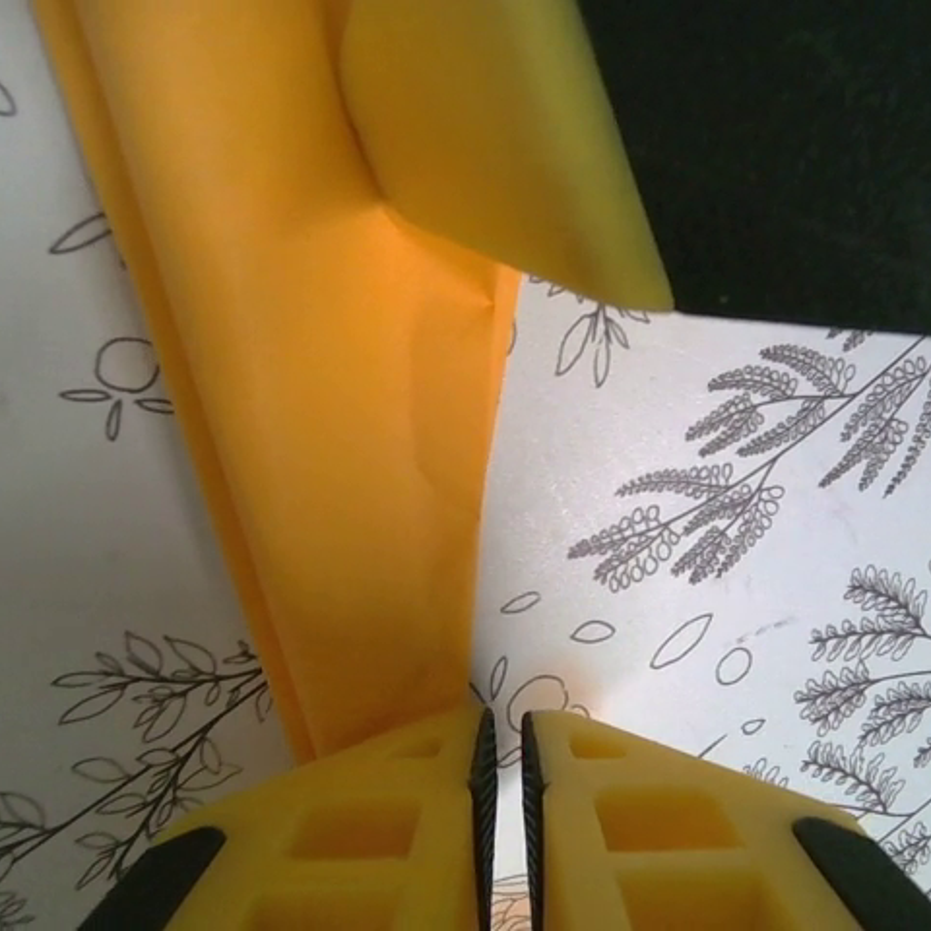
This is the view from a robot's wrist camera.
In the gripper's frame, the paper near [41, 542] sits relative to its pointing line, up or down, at 1.3 inches up.
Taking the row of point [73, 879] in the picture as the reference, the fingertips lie above it.
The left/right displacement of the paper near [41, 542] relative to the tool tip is 1.8 inches to the left.
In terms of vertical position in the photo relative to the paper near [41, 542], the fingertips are further down.
